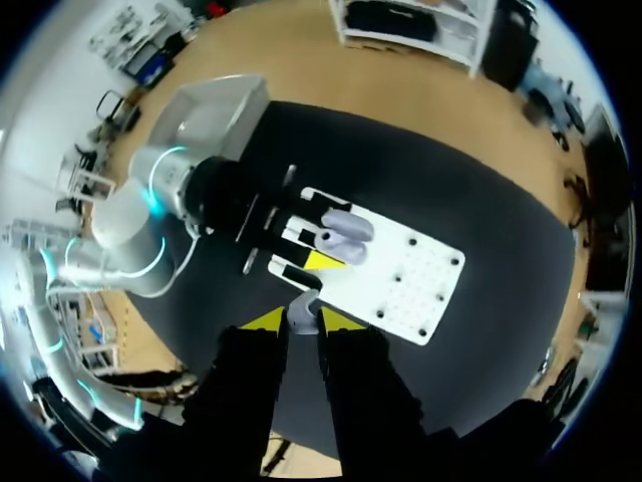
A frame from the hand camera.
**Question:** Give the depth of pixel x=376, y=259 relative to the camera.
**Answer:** About 31.3 cm.

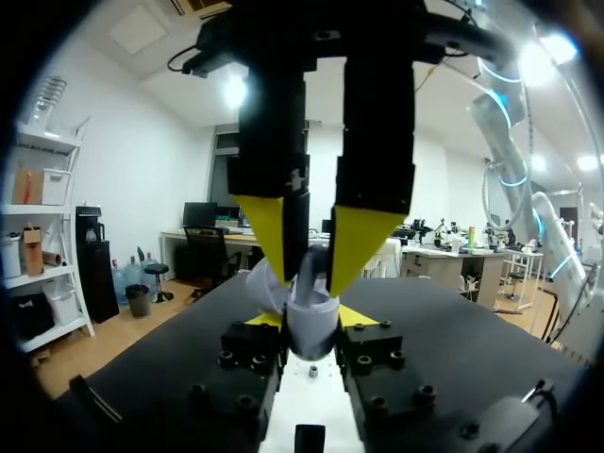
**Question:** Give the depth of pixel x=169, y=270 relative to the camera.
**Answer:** About 228.9 cm.

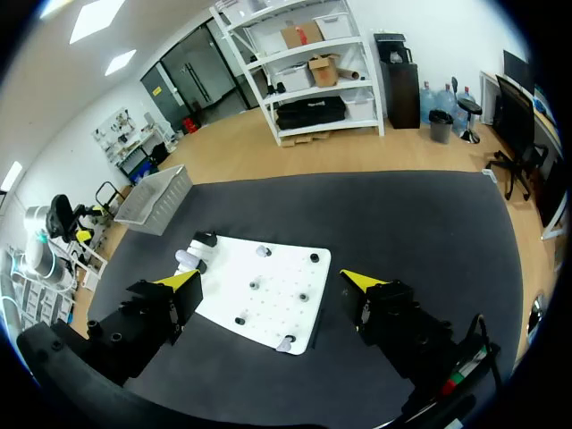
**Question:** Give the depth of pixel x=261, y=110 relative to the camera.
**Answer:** About 334.9 cm.

